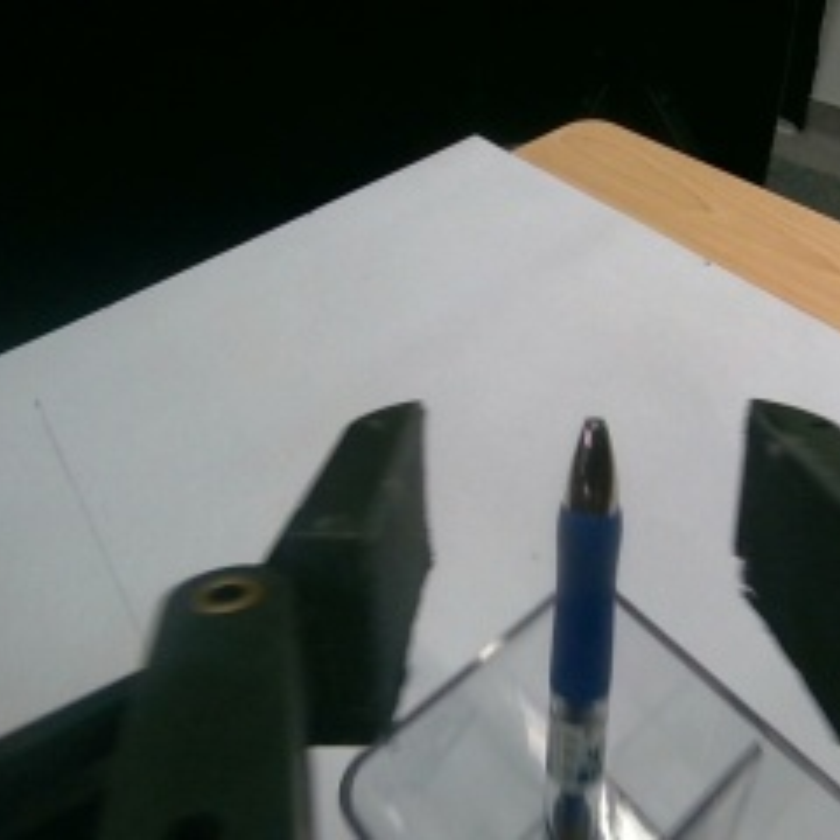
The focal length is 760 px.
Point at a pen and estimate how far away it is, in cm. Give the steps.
Position in the image: (586, 512)
Opposite edges: (556, 627), (612, 630)
Apparent span = sqrt((612 - 556)^2 + (630 - 627)^2) = 56 px
Real span ≈ 1.0 cm
Distance from the camera = focal length * real span / apparent span = 760 * 1.0 / 56 = 13.6 cm
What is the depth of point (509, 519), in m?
0.284
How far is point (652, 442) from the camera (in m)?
0.303
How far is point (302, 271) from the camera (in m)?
0.410
